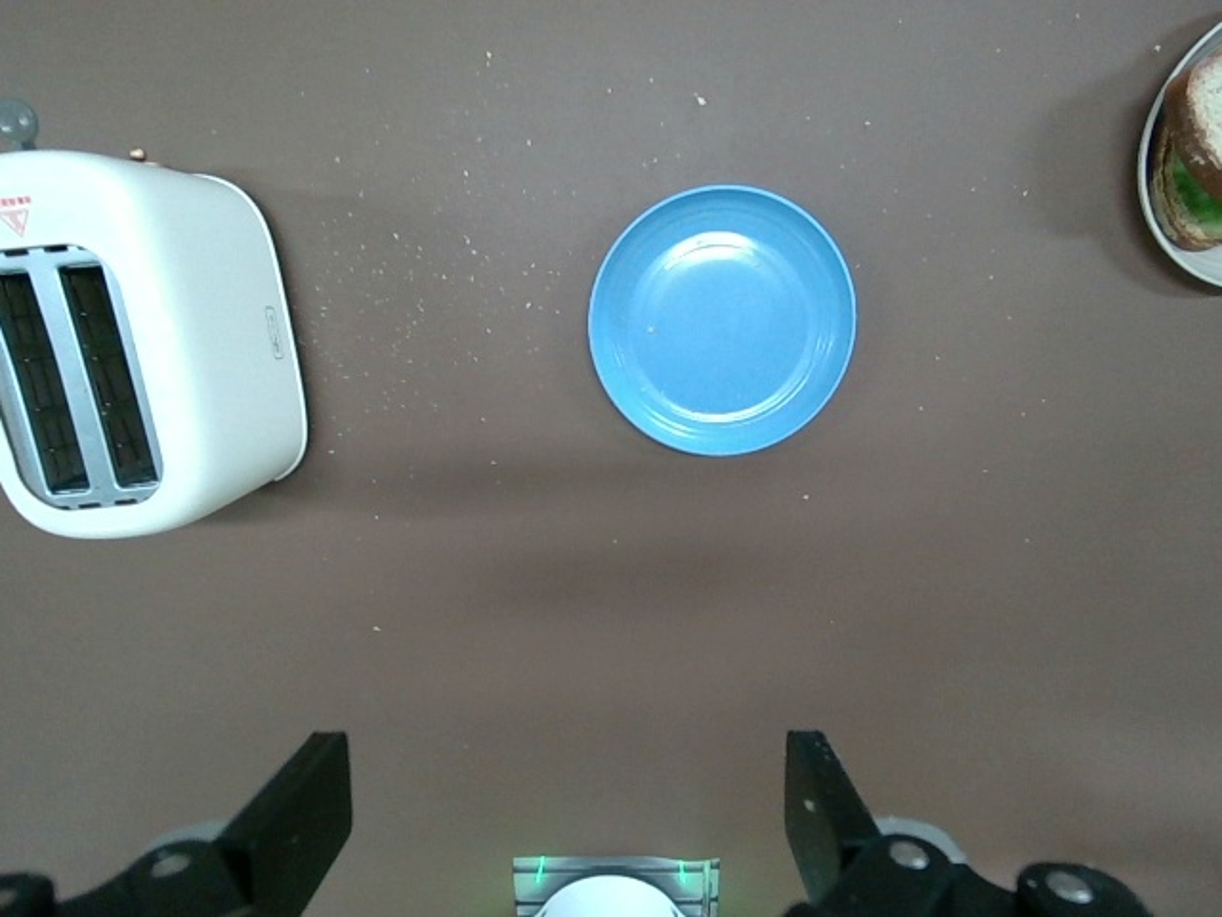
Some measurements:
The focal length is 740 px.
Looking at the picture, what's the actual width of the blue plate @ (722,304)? 7.7 inches
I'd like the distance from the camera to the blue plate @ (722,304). 22.1 inches
